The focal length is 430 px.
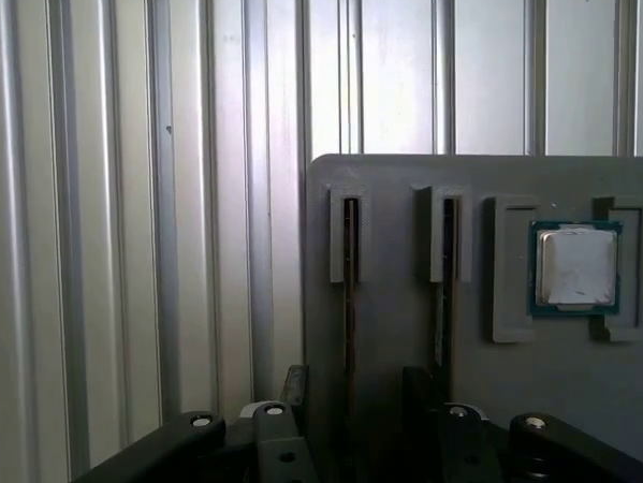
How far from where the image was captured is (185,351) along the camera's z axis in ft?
0.59

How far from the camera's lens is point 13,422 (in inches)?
7.11

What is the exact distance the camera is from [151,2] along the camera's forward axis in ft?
0.59

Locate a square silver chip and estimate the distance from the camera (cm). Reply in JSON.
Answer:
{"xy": [575, 267], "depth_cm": 16.2}

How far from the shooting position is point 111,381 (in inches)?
7.11

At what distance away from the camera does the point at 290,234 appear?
0.587 ft

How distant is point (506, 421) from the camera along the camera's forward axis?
0.17m

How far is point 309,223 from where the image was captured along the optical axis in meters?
0.17

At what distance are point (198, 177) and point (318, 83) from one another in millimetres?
64

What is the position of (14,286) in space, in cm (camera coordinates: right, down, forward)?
(-13.0, 1.9, 17.9)

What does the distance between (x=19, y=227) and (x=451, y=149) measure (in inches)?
7.26

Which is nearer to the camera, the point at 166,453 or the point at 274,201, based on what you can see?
the point at 166,453

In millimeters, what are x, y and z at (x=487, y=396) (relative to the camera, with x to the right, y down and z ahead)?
(70, 65, 175)

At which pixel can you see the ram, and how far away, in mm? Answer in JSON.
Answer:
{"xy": [350, 277], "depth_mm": 166}

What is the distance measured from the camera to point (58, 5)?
17.8 centimetres

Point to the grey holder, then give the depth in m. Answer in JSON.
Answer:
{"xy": [396, 195], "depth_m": 0.172}

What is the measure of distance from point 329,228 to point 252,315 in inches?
1.94

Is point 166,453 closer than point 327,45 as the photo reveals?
Yes

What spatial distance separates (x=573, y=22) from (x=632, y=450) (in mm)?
185
